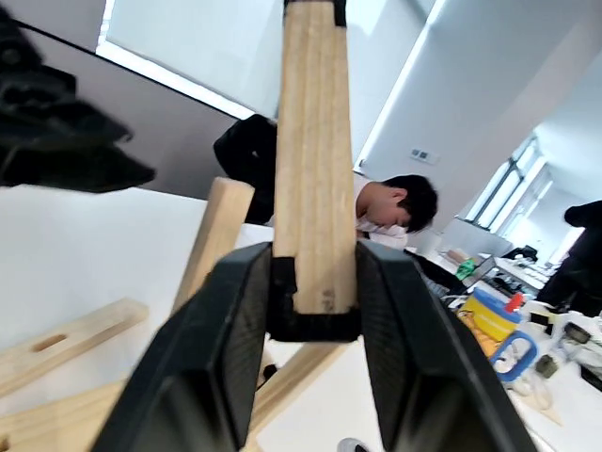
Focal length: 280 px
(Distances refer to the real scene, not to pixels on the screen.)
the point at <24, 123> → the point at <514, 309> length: 629 millimetres
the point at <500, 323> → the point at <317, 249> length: 525 millimetres
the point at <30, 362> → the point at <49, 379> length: 25 millimetres
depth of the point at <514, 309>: 494 millimetres
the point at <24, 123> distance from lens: 109 millimetres
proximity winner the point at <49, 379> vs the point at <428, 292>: The point at <428, 292>
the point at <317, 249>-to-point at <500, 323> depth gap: 387 millimetres
